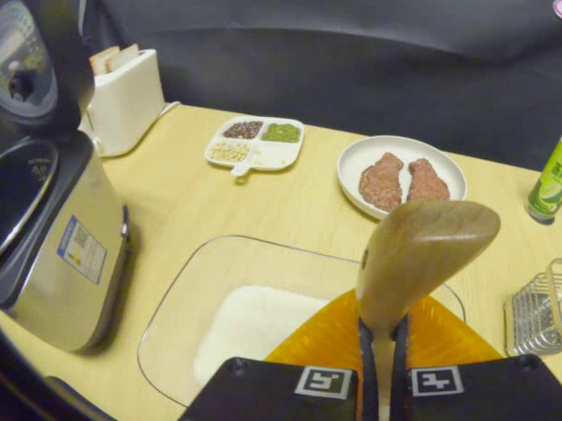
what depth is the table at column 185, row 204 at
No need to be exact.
Approx. 41 cm
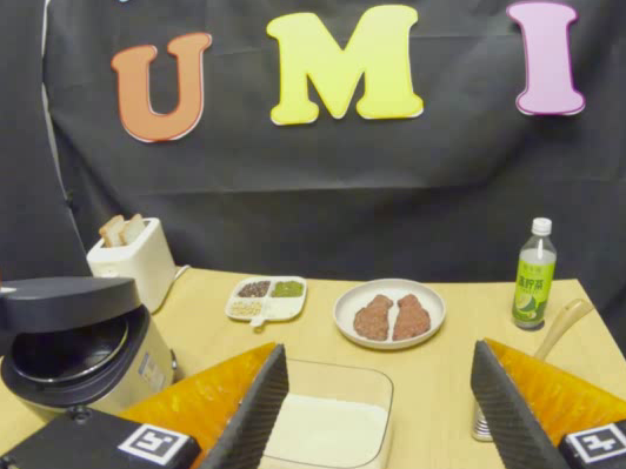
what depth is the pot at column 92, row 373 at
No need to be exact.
Approx. 33 cm
